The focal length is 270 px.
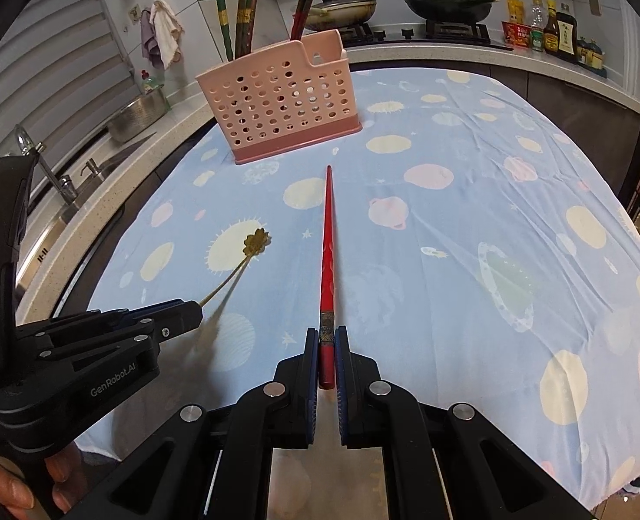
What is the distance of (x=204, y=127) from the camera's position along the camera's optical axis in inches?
21.10

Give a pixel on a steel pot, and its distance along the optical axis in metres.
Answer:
(135, 113), 0.632 metres

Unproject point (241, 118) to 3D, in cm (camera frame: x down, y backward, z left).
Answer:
(-18.2, -30.3, 10.2)

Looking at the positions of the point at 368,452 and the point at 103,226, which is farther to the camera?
the point at 103,226

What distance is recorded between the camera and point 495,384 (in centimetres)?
11.5

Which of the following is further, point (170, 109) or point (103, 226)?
point (170, 109)

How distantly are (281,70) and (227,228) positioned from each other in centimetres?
19.6

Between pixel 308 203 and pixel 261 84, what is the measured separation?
0.559 feet

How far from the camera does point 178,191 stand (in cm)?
35.6

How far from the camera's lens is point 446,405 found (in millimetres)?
117

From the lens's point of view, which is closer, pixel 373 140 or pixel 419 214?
pixel 419 214

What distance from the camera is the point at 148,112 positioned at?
0.666 metres

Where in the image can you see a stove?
(456, 31)

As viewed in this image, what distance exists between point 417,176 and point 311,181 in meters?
0.108

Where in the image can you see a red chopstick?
(327, 238)

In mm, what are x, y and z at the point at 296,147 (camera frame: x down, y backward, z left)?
(-150, -335, 31)

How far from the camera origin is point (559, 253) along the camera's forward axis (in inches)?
5.85

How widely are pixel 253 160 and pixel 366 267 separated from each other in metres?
0.243

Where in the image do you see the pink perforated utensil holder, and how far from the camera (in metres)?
(279,104), 0.292 metres

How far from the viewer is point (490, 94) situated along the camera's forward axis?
0.361 m

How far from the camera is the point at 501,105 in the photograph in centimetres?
32.5
